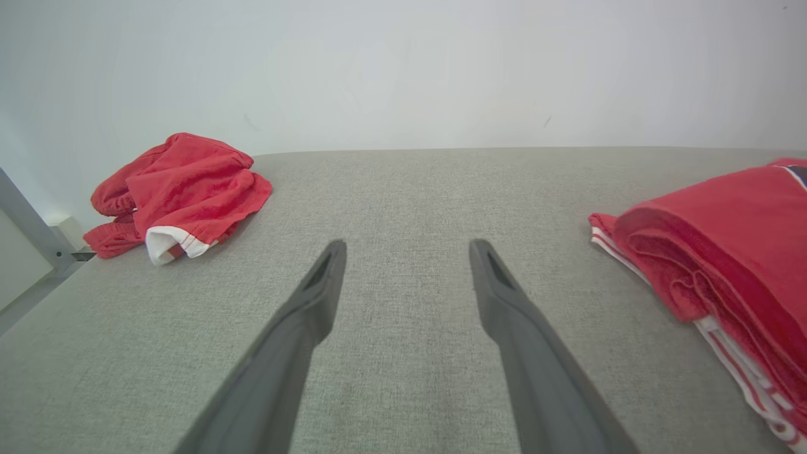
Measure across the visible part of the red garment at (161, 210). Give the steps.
True span ≈ 18.3 cm
Opposite edges: (97, 253), (246, 155)
Span in the image = sqrt((246 - 97)^2 + (253 - 155)^2) = 178 px
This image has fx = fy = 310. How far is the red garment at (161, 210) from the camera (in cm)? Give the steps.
Depth = focal length * true span / span in the image = 310 * 18.3 / 178 = 31.9 cm
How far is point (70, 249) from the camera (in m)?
0.685
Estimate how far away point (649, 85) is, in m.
0.540
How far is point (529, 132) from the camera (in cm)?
59.7
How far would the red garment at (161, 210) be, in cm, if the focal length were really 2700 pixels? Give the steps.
Depth = focal length * true span / span in the image = 2700 * 18.3 / 178 = 277.6 cm
